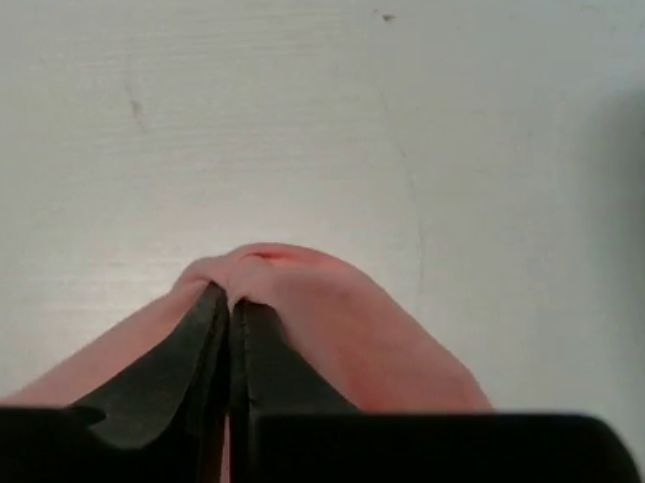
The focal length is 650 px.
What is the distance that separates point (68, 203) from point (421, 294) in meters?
0.168

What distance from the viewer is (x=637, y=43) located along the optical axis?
336 mm

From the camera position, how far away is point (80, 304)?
28.5 cm

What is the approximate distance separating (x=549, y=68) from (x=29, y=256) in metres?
0.266

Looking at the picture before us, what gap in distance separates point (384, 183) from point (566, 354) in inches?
4.37

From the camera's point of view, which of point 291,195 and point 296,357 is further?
point 291,195

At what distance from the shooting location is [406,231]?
0.306m

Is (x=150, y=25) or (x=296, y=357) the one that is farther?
(x=150, y=25)

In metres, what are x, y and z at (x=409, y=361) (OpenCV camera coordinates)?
(0.037, 0.051, 0.285)

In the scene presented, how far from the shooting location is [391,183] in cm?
31.0

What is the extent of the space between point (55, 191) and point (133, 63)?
0.242ft

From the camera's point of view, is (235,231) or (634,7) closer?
(235,231)

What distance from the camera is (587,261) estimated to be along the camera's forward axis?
31.0cm

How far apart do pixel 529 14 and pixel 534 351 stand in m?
0.168

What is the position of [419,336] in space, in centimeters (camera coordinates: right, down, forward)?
(4.2, 4.2, 29.4)

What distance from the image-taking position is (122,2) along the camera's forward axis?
317mm

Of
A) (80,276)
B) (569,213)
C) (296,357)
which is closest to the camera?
(296,357)

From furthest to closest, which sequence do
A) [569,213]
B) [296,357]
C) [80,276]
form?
[569,213] → [80,276] → [296,357]

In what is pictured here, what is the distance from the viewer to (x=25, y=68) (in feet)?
1.002

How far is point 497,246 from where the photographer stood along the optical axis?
0.308 metres

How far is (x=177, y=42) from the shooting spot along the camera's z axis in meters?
0.315

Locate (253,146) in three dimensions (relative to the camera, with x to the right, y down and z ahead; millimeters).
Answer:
(-33, -45, 307)

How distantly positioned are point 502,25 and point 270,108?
0.411 ft
